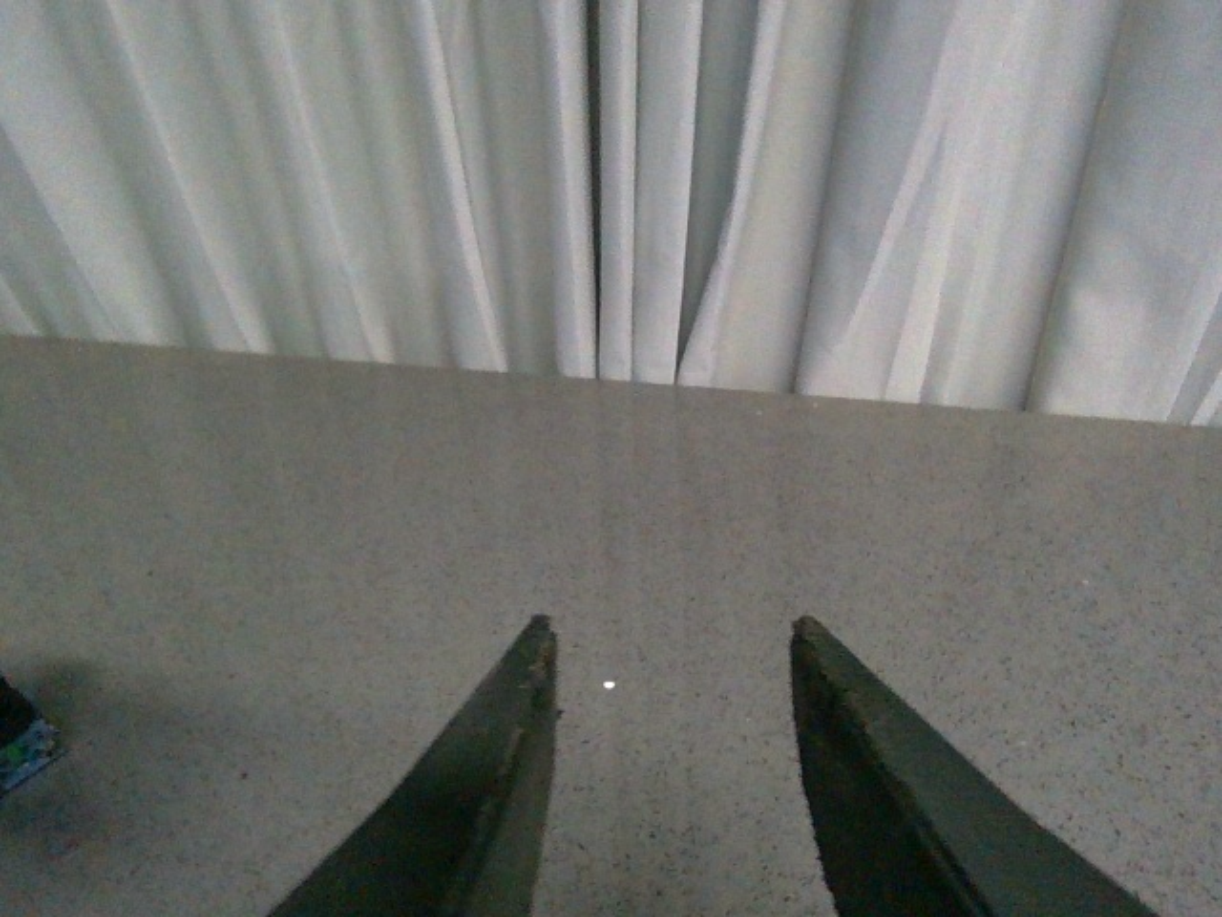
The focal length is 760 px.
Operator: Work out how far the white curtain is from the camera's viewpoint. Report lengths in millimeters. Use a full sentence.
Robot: In this image, the depth of the white curtain is roughly 541 millimetres.
